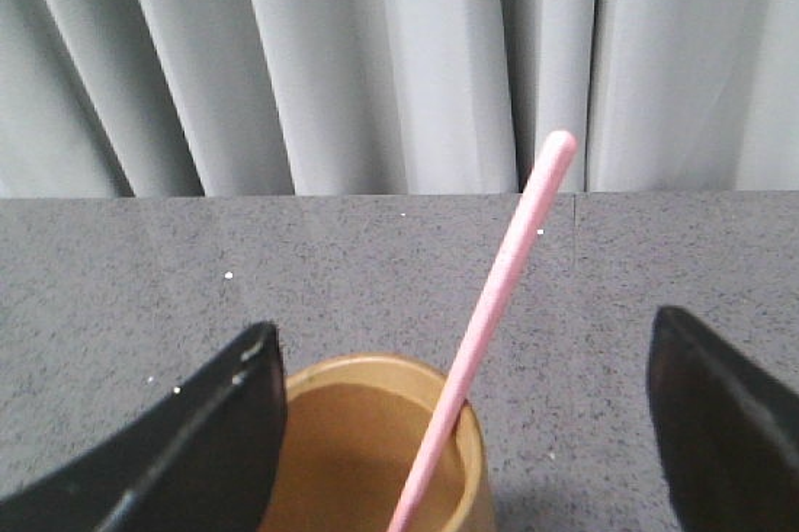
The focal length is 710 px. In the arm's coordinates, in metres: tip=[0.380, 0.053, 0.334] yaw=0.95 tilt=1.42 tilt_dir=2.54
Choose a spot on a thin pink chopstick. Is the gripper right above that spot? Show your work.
Thin pink chopstick: at (554, 160)
Spot straight below the gripper: below the image
Error right in the image: about 0.021 m
Error up in the image: about 0.089 m
Image right, in the arm's axes = (cos(yaw), sin(yaw)) = (cos(0.95), sin(0.95)) = (0.582, 0.813)
Image up, in the arm's axes = (-sin(yaw), cos(yaw)) = (-0.813, 0.582)
Move = error right * image right + error up * image up = 0.021 * (0.582, 0.813) + 0.089 * (-0.813, 0.582) = (-0.060, 0.069) m
New position = tip + move = (0.380, 0.053) + (-0.060, 0.069) = (0.320, 0.122) m
Length of the move = sqrt((-0.060)^2 + 0.069^2) = 0.091 m
Lined up (within 0.02 m)? 0.091 >= 0.02, so no
